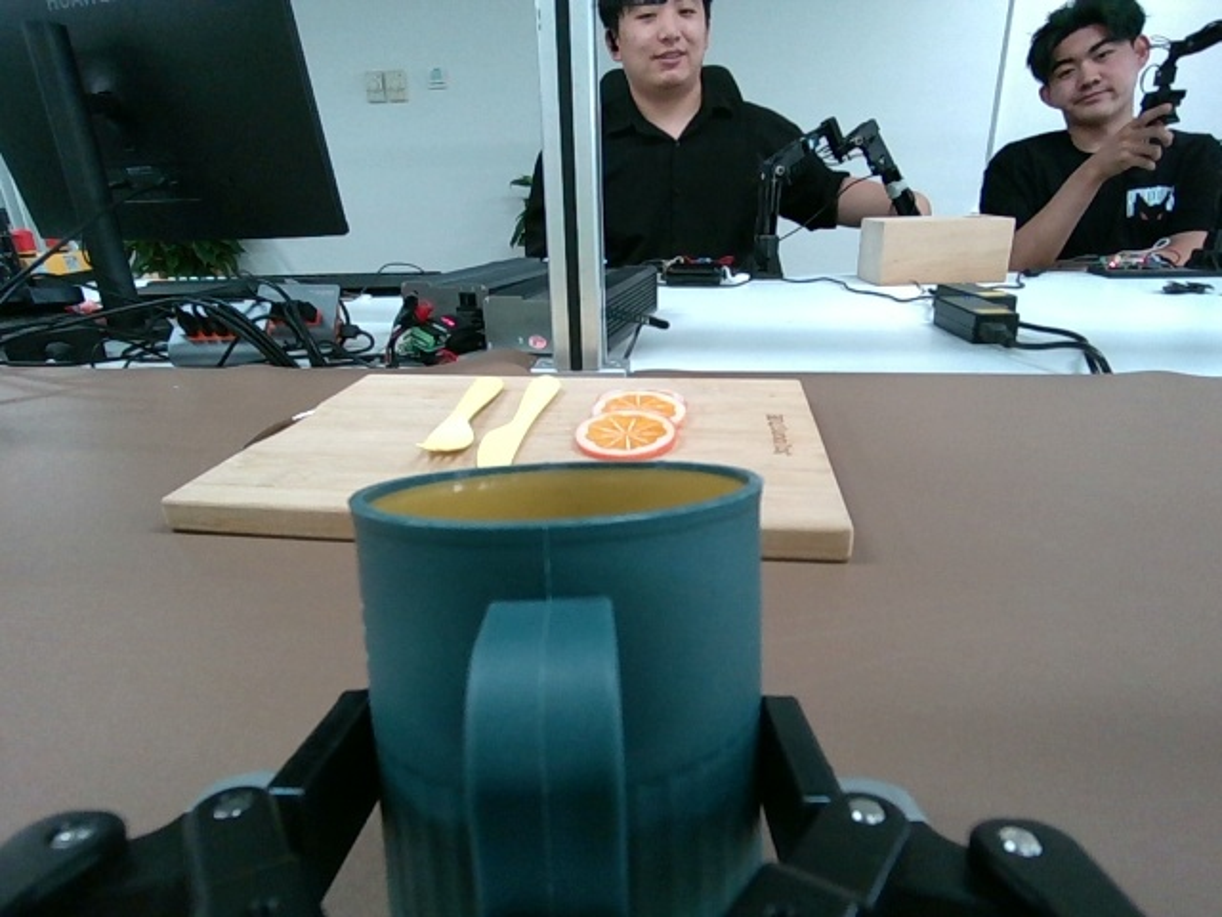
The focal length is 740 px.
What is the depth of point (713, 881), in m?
0.121
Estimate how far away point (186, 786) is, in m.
0.211
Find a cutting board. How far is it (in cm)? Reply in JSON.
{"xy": [287, 488], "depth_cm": 37.1}
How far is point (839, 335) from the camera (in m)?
0.774
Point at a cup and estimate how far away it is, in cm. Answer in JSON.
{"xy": [562, 612], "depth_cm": 10.2}
